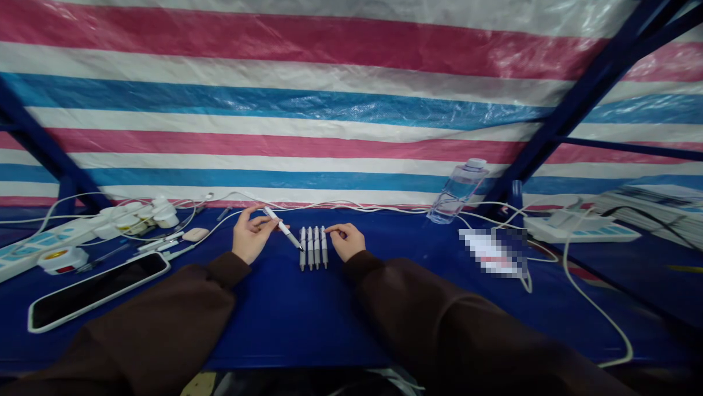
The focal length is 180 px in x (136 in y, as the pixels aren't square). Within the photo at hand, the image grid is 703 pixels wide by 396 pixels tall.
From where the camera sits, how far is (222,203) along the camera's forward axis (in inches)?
19.67

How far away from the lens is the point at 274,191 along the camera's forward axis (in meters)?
0.54

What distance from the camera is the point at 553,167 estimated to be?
59.6cm

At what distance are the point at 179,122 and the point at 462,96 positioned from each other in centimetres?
65.2

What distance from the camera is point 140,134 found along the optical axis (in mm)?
353

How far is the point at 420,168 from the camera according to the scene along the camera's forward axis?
571 mm

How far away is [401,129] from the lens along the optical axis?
1.488 feet

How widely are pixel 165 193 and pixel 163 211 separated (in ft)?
0.62

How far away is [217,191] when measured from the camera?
0.51 m

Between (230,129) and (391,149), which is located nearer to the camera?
(230,129)

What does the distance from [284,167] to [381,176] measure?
0.971 feet

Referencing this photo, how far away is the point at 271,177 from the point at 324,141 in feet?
0.70

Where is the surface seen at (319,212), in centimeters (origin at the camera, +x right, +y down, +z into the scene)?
(-10.3, 6.0, 55.7)

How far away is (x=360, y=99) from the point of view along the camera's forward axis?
0.41m

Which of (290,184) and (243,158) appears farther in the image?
(290,184)

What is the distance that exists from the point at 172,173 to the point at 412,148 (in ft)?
2.25

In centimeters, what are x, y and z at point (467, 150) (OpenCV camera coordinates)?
(30.4, -17.0, 54.6)

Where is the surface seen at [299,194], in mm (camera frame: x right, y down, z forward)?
(-164, -15, 555)

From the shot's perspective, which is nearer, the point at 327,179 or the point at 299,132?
the point at 299,132

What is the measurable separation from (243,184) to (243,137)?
18.7 centimetres

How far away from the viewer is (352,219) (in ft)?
1.83
